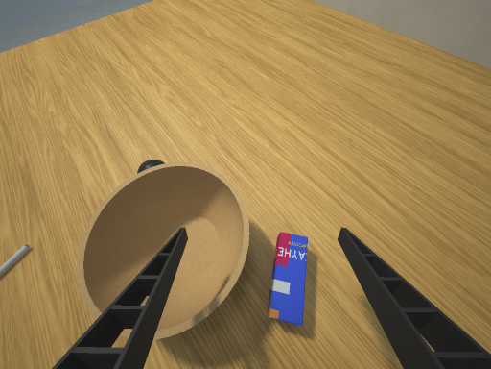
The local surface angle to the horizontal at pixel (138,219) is 61°.
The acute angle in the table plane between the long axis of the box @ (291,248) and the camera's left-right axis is 78°.
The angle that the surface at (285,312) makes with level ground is 0°.
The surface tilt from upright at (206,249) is 90°.
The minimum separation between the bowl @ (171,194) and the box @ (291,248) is 33 mm.
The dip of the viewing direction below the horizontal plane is 63°.
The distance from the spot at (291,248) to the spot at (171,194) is 145 mm.
